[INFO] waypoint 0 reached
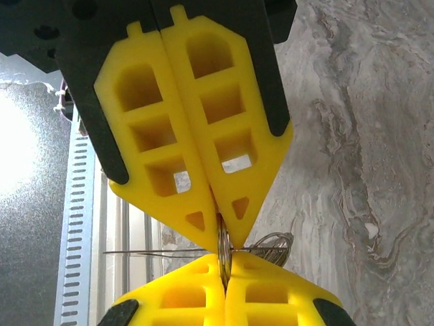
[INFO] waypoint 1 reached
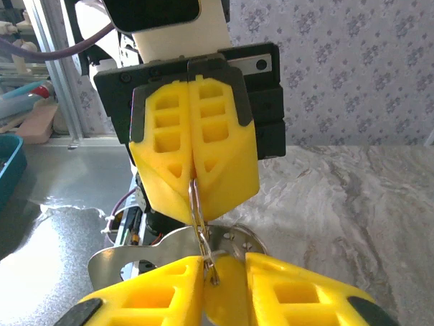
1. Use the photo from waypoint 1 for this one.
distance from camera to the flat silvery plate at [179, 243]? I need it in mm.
128
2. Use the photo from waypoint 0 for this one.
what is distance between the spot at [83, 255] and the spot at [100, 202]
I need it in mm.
71
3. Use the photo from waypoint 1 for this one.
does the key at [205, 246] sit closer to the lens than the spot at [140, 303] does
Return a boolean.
false
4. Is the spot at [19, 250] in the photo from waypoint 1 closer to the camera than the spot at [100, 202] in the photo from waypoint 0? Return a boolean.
false
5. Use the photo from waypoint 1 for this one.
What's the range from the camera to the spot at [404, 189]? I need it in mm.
617
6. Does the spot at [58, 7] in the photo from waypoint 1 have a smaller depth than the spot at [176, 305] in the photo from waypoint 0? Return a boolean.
false
